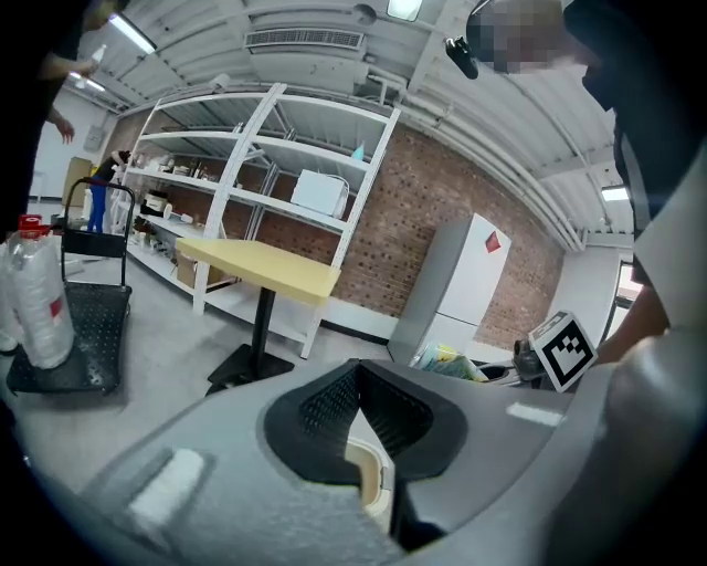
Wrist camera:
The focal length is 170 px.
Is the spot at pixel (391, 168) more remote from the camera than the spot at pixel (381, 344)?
no
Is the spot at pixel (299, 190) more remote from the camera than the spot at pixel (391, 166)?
no
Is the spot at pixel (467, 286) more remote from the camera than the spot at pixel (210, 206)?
no
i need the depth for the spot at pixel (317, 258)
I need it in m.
1.65
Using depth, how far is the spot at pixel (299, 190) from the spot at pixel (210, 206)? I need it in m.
1.35
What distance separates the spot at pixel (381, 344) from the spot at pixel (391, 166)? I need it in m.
1.95
